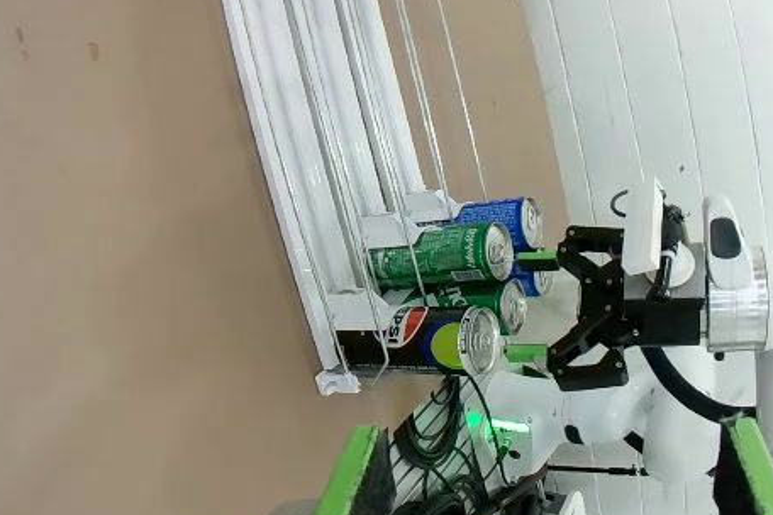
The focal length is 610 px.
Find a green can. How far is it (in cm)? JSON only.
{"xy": [473, 253], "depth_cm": 50.8}
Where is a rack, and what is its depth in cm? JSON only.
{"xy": [350, 193], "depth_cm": 55.5}
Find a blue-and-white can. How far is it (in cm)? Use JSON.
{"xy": [519, 212], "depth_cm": 57.5}
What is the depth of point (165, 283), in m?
0.391
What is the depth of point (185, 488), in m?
0.384
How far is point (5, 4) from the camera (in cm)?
28.3
